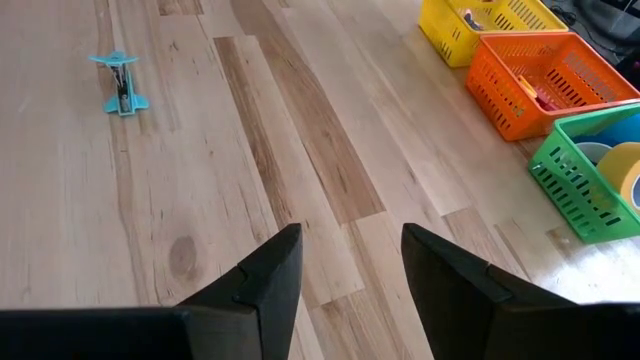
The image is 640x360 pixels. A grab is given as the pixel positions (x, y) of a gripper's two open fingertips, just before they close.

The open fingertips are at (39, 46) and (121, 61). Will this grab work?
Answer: No

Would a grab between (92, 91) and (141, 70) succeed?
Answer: Yes

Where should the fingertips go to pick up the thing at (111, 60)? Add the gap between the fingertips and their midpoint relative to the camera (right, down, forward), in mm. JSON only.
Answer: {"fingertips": [[90, 92], [156, 79]], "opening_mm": 49, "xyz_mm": [-166, -77, 261]}

